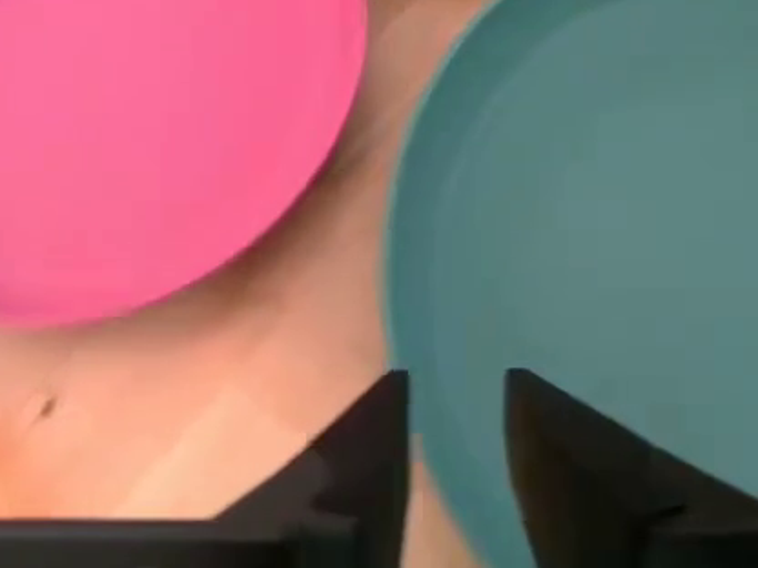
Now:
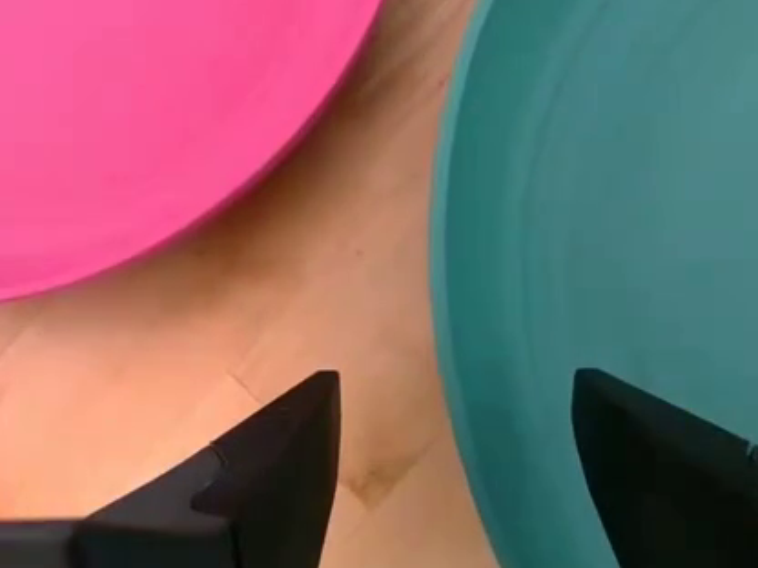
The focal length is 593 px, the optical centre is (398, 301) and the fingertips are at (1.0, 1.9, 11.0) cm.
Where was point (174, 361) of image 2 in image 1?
[193, 369]
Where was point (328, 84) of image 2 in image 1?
[310, 170]
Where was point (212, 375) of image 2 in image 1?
[221, 381]
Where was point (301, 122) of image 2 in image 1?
[296, 192]
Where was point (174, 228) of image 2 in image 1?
[202, 269]
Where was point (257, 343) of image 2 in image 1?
[253, 357]
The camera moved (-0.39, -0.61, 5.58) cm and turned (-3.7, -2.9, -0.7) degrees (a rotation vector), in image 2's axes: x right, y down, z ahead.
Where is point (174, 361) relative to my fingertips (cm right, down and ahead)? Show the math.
Match in image 1: (193, 369)
Lens distortion: small
With the camera's turn undone = (193, 369) rotated by (3.7, 2.9, 0.7) degrees = (226, 327)
Shift in x = 226 - 174 = 52 px
Pixels from centre = 226 - 398 = -172 px
Depth = (focal length * move right - pixels from centre * move ahead) / shift = (593 * (-0.39) - (-172) * 5.58) / 52 = (-231.27 - (-959.76)) / 52 = 728.49 / 52 = 14.0 cm
Right of the camera = (x - centre x) * depth / focal length = (174 - 398) * 14.0 / 593 = -5.3 cm
Down from the camera = (y - centre y) * depth / focal length = (361 - 301) * 14.0 / 593 = 1.4 cm
Offset = (right, down, depth) - fingertips = (-5.3, 1.4, 14.0) - (1.0, 1.9, 11.0) = (-6.3, -0.5, 3.0) cm
If I closed now, would that point be between the fingertips? no
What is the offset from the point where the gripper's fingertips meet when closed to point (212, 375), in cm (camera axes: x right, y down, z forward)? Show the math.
Match in image 1: (221, 381)
Lens distortion: small
With the camera's turn undone = (221, 381) rotated by (3.7, 2.9, 0.7) degrees = (254, 340)
Shift in x = 254 - 212 = 42 px
Pixels from centre = 254 - 398 = -144 px
Depth = (focal length * move right - pixels from centre * move ahead) / shift = (593 * (-0.39) - (-144) * 5.58) / 42 = (-231.27 - (-803.52)) / 42 = 572.25 / 42 = 13.6 cm
Right of the camera = (x - centre x) * depth / focal length = (212 - 398) * 13.6 / 593 = -4.3 cm
Down from the camera = (y - centre y) * depth / focal length = (375 - 301) * 13.6 / 593 = 1.7 cm
Offset = (right, down, depth) - fingertips = (-4.3, 1.7, 13.6) - (1.0, 1.9, 11.0) = (-5.3, -0.2, 2.6) cm
If I closed now, would that point be between the fingertips? no
